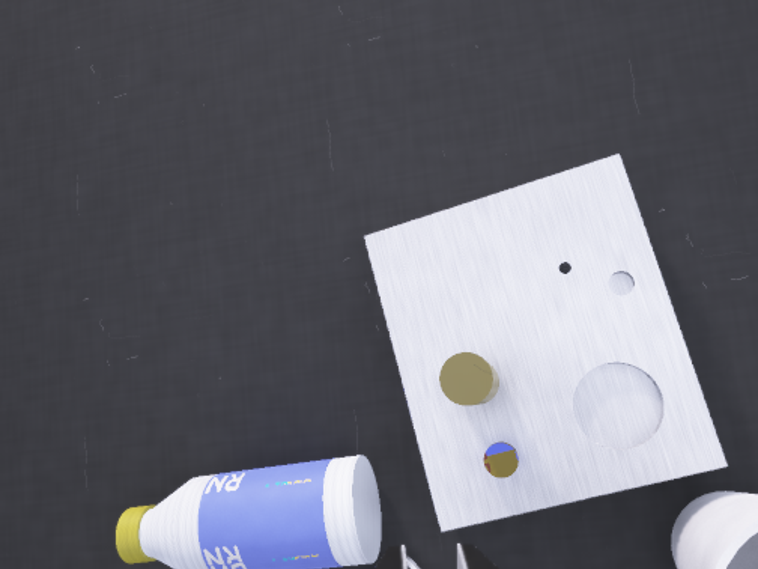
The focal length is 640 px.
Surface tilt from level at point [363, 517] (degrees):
90
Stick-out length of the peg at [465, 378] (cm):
6
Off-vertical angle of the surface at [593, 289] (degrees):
90
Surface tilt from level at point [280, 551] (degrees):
29
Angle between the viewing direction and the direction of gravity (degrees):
17
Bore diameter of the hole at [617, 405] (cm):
4
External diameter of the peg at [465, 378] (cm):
2
